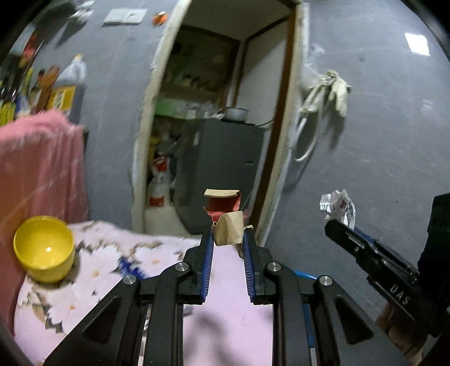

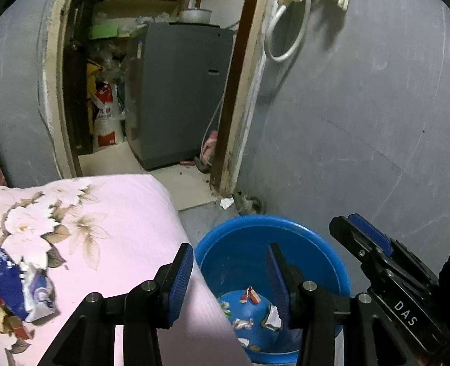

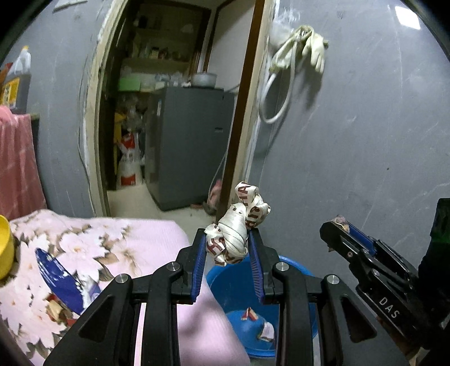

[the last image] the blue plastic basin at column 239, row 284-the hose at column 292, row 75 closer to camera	blue plastic basin
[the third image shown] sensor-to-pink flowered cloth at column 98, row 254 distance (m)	0.20
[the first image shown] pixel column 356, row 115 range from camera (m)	0.59
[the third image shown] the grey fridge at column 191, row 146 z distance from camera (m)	1.07
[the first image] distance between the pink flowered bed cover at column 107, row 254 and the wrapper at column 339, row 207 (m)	0.37
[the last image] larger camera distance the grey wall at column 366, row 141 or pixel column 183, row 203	pixel column 183, row 203
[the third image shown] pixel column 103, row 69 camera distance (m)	0.39
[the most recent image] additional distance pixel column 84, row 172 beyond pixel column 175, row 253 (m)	0.23
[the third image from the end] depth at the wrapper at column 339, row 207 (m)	0.13
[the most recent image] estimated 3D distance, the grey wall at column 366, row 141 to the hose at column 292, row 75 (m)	0.42
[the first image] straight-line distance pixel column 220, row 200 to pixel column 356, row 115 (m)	0.86
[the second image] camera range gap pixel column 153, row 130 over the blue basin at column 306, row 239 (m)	0.64
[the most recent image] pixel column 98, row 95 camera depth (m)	0.42
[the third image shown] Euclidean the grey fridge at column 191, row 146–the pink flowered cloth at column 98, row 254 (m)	0.95
